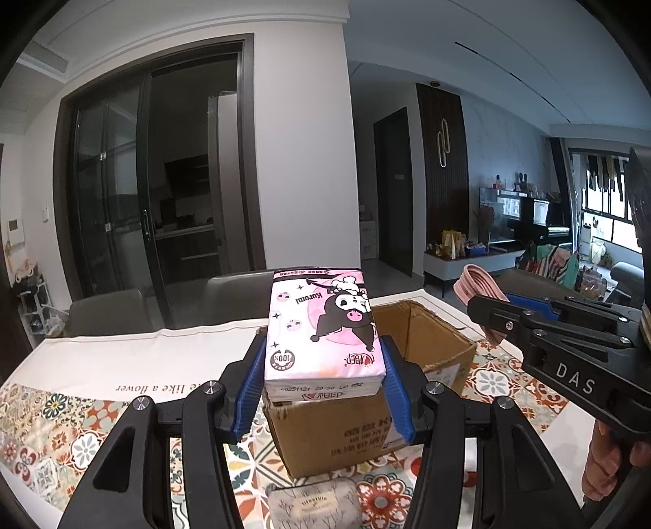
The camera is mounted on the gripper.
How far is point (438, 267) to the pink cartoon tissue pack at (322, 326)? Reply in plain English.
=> The estimated distance from the pink cartoon tissue pack at (322, 326) to point (438, 267) is 250.4 centimetres.
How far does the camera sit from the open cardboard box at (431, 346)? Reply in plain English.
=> The open cardboard box at (431, 346) sits 31.9 centimetres from the camera.
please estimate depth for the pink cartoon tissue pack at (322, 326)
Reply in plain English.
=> The picture puts the pink cartoon tissue pack at (322, 326) at a depth of 10.9 centimetres.
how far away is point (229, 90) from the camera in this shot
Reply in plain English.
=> The estimated depth of point (229, 90) from the camera is 135.5 centimetres.
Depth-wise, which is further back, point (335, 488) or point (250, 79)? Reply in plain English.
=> Measured from the camera, the farther of point (335, 488) and point (250, 79) is point (250, 79).
